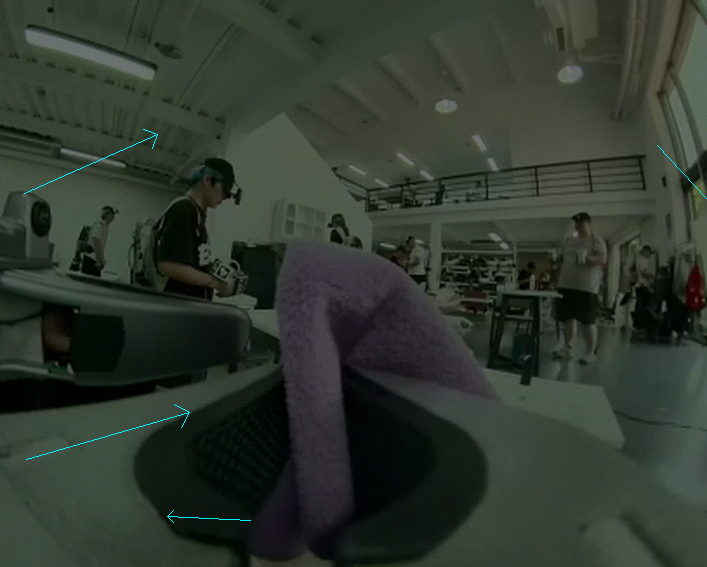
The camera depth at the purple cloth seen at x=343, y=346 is 0.10 m.
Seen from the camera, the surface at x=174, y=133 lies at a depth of 2.93 m.
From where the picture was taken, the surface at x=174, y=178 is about 4.03 m away.
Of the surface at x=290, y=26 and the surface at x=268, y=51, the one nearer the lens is the surface at x=290, y=26.
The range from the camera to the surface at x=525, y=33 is 2.52 m.
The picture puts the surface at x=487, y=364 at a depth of 2.56 m.
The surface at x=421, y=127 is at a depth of 4.85 m.
